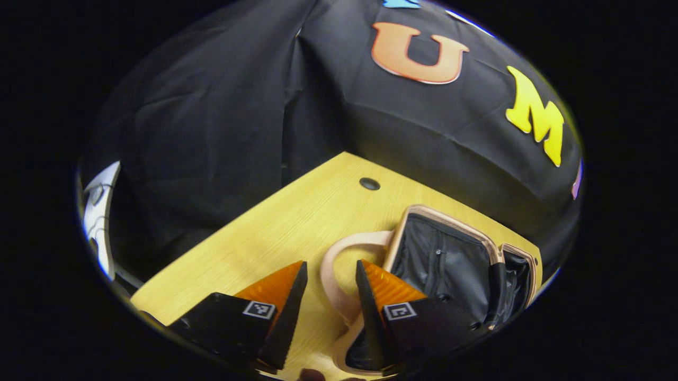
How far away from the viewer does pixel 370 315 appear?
0.069m

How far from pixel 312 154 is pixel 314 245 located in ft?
1.227

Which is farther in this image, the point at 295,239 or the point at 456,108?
the point at 456,108

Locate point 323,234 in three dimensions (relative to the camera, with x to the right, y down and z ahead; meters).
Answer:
(-0.021, 0.070, 0.238)

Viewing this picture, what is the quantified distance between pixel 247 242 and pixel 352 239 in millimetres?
140

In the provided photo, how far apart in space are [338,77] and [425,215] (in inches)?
17.95

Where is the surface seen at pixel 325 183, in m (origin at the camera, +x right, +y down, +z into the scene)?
(-0.027, -0.021, 0.350)

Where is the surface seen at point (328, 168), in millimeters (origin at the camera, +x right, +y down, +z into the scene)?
(-24, -68, 408)

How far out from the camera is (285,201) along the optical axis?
274 mm

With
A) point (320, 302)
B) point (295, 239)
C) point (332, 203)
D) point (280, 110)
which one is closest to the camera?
point (320, 302)

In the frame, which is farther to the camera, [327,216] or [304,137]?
[304,137]

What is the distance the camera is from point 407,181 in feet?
1.484

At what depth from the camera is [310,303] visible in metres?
0.147

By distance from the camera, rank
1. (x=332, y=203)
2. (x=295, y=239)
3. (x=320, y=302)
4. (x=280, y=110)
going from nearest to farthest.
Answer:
(x=320, y=302) → (x=295, y=239) → (x=332, y=203) → (x=280, y=110)

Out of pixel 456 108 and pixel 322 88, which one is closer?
pixel 456 108

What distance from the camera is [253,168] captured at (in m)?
0.430

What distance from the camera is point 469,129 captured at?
319 mm

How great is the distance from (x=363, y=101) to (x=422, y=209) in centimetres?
36.0

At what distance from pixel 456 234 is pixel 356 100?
436mm

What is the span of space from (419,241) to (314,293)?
0.518ft

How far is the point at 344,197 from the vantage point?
0.328 metres

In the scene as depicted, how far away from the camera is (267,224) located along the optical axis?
22.3 centimetres

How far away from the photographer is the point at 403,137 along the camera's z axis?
0.415 m
